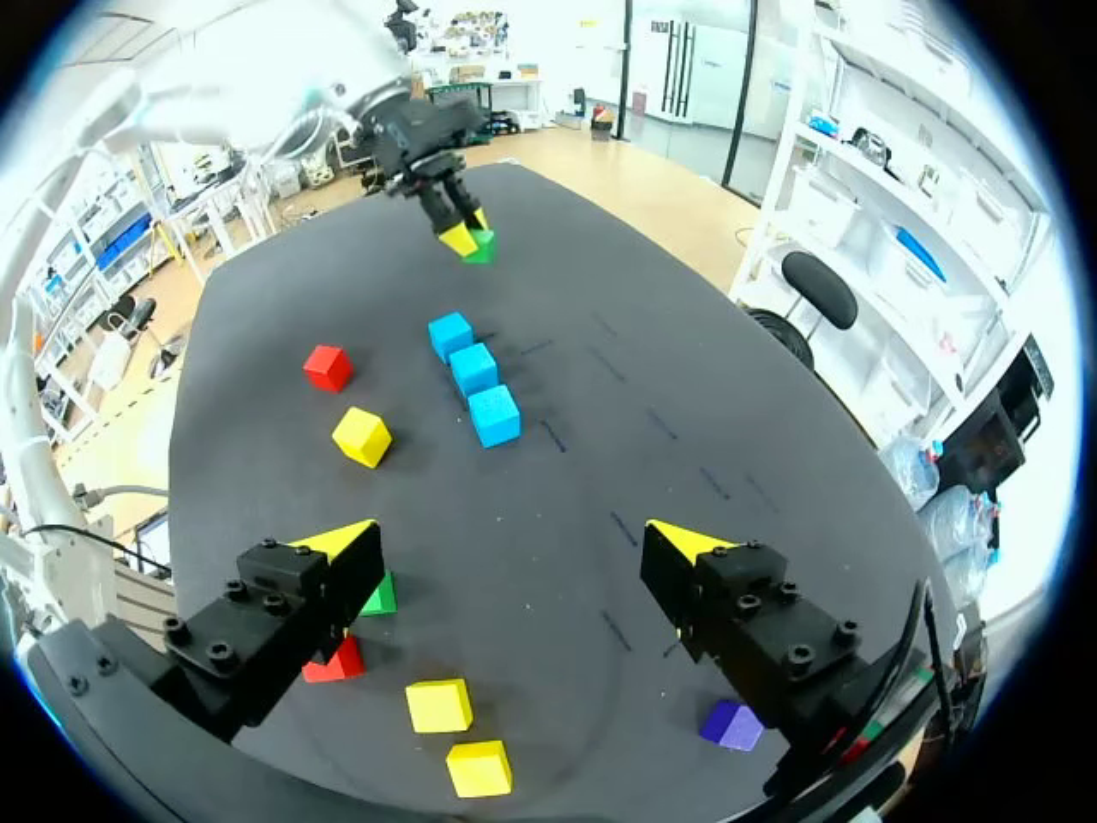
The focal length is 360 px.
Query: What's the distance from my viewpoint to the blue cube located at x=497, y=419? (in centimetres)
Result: Approximately 25.2 cm.
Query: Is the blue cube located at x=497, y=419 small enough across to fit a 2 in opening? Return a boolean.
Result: True
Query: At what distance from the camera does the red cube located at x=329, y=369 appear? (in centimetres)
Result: Roughly 28.5 cm from the viewpoint.
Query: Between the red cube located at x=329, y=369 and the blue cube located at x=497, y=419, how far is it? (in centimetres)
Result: 16.1 cm
